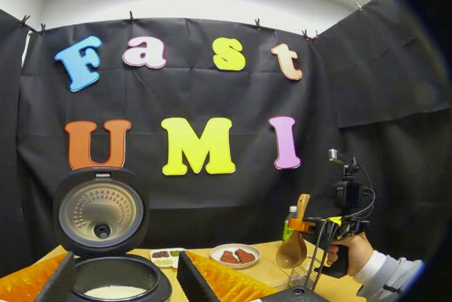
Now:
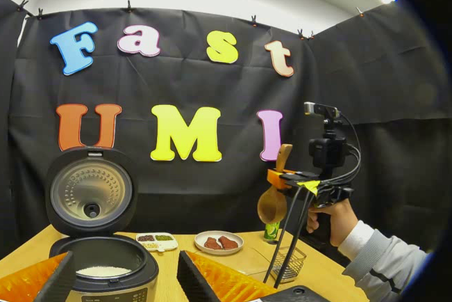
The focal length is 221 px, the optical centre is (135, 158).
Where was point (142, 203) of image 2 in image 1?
[155, 220]
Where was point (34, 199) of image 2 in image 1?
[46, 219]
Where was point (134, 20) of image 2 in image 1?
[137, 31]
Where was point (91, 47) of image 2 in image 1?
[96, 62]
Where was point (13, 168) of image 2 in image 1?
[24, 186]
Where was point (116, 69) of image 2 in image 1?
[123, 83]
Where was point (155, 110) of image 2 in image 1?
[164, 123]
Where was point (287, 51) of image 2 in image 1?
[293, 54]
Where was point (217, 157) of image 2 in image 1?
[231, 169]
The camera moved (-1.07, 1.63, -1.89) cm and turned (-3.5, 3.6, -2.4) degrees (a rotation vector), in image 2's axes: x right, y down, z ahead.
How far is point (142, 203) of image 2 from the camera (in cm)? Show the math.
In image 1: (155, 220)
Lens distortion: too large to triangulate
Depth by eye: about 95.4 cm
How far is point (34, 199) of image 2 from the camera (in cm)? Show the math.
In image 1: (46, 219)
Lens distortion: too large to triangulate
Depth by eye: about 95.8 cm
